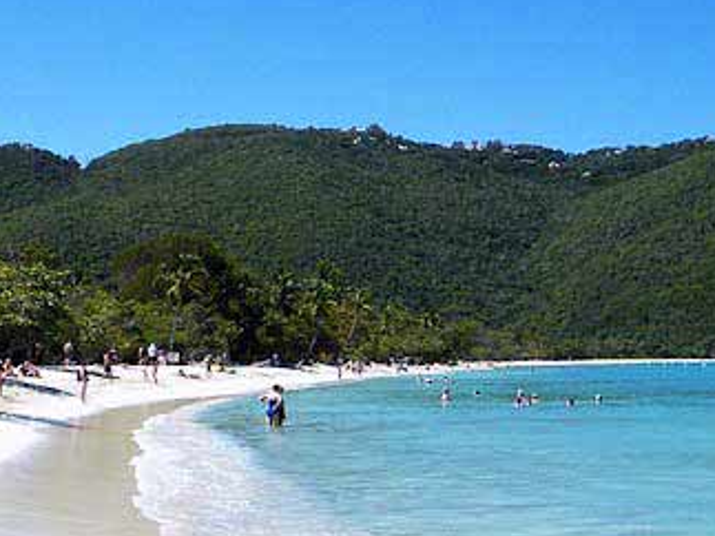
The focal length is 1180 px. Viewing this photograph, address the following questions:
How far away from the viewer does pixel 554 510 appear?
1439 centimetres

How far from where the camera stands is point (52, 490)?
1395 cm

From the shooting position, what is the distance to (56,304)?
5173cm

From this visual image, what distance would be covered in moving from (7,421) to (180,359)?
48372 mm

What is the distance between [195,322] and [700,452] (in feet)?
175

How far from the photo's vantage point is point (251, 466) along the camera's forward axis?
1973 cm

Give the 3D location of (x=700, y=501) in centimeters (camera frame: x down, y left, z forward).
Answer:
(316, -460, 1604)

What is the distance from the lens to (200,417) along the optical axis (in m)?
35.2

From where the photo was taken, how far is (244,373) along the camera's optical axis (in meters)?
77.2

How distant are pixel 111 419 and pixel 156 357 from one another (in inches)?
1067

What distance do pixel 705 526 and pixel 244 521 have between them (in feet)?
17.2

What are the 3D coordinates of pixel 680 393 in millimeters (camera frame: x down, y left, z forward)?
(6508, -16533, 61645)

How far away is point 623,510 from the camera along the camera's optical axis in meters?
14.6

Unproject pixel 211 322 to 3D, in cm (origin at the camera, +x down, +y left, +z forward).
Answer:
(360, 958, 7686)

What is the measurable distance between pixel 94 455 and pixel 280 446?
18.3 ft

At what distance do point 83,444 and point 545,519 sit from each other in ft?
37.6

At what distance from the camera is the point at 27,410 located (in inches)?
1204

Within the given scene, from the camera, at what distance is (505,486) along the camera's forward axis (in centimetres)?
1721
